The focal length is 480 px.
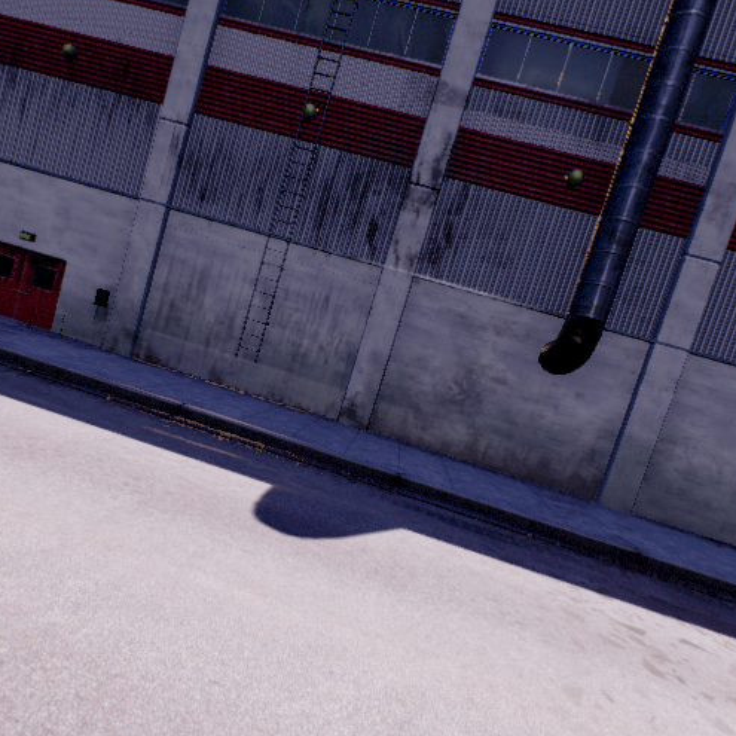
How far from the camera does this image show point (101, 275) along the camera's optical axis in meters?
15.3

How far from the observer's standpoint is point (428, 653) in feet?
14.4

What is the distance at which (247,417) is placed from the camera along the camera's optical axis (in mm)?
11257

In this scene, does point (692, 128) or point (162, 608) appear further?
point (692, 128)

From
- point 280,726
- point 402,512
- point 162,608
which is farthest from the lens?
point 402,512

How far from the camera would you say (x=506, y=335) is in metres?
14.4

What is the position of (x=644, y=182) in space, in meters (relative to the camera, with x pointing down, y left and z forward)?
(-4.53, -6.77, 12.30)

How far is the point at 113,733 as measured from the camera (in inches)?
102

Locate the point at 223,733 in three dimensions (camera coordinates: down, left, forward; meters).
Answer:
(2.30, 0.91, 2.83)

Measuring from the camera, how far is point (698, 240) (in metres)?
13.8

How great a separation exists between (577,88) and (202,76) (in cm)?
1114

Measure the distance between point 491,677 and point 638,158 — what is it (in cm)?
1257

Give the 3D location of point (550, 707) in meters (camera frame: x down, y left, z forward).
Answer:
(3.02, -1.61, 4.16)

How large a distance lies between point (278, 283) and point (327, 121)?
5058 mm

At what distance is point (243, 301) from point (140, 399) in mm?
5495

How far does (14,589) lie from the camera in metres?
3.49

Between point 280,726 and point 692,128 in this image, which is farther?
point 692,128

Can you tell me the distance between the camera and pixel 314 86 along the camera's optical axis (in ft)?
48.4

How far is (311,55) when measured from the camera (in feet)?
48.4

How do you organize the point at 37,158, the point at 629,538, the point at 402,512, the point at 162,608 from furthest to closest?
the point at 37,158 → the point at 629,538 → the point at 402,512 → the point at 162,608

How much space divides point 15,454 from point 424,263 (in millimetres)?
11456

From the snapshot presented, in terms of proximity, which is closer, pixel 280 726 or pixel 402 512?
pixel 280 726

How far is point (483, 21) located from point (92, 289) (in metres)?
14.3
